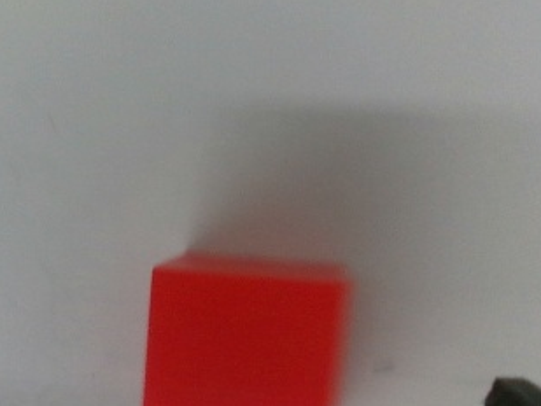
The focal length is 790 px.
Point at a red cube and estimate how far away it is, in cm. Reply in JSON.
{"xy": [249, 314], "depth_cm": 19.8}
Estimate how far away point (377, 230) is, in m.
0.25
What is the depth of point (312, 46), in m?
0.25
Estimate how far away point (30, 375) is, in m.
0.27
